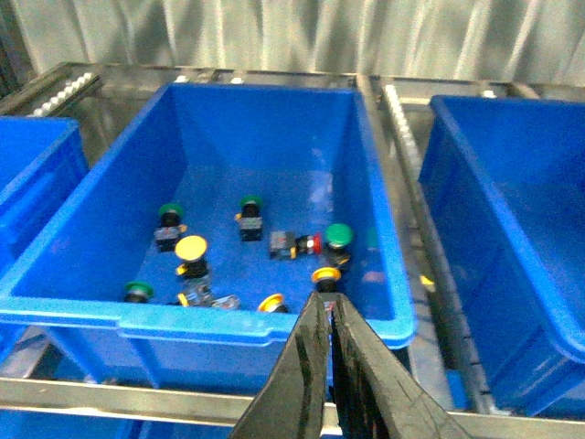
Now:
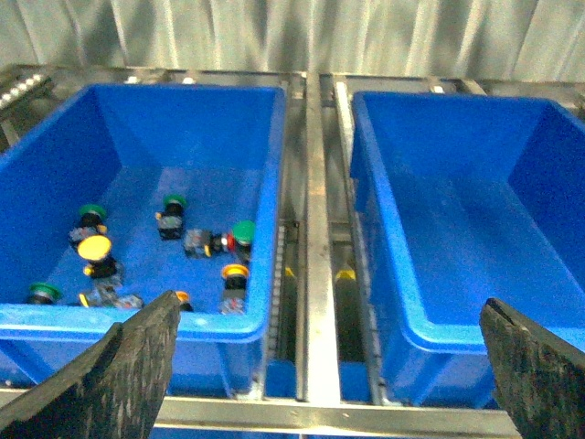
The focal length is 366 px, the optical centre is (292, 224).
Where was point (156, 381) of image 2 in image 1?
on the gripper
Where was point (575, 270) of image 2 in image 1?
out of view
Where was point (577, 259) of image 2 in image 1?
out of view
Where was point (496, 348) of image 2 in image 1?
on the gripper
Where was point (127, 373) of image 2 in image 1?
on the gripper
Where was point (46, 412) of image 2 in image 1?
on the gripper
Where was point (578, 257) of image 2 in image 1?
out of view
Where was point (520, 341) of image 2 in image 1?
on the gripper
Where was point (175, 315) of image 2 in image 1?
on the gripper
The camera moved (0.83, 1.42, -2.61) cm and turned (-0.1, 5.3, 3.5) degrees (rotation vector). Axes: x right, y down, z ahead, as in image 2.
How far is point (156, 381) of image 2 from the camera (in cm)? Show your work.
Match in image 1: it moves with the camera, so can't triangulate
Depth ≈ 8.7 cm
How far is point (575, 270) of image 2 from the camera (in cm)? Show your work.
Match in image 1: out of view, so can't triangulate
Depth ≈ 56.7 cm
